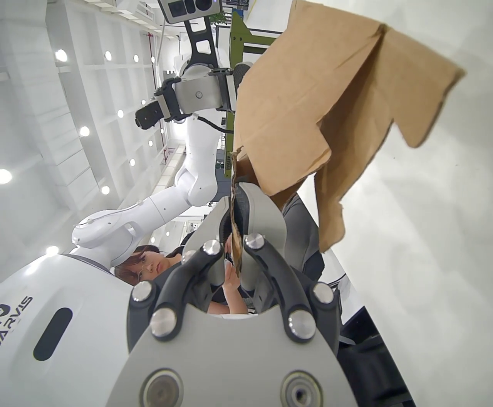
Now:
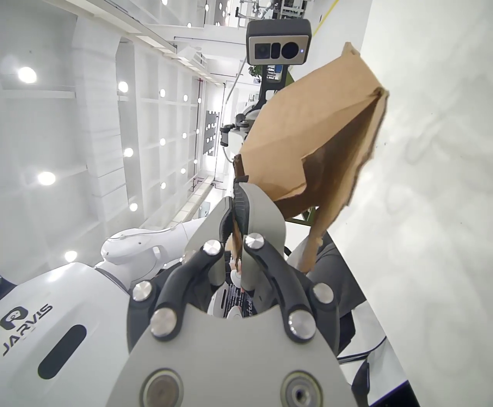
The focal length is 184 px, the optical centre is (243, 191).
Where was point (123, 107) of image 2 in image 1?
[66, 80]
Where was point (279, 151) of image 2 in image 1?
moved
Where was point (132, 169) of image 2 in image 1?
[93, 149]
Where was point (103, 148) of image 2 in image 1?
[55, 131]
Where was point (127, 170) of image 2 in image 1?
[87, 151]
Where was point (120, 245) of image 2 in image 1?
[90, 229]
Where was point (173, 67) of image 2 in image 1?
[115, 23]
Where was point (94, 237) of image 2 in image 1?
[71, 228]
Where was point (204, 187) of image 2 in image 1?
[177, 158]
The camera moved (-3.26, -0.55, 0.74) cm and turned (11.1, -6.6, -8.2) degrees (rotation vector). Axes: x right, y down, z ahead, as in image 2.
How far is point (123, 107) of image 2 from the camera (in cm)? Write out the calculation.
In image 1: (66, 80)
Lens distortion: too large to triangulate
Estimated depth: about 392.5 cm
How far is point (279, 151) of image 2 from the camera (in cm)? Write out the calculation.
In image 1: it moved, so can't triangulate
Estimated depth: about 12.6 cm
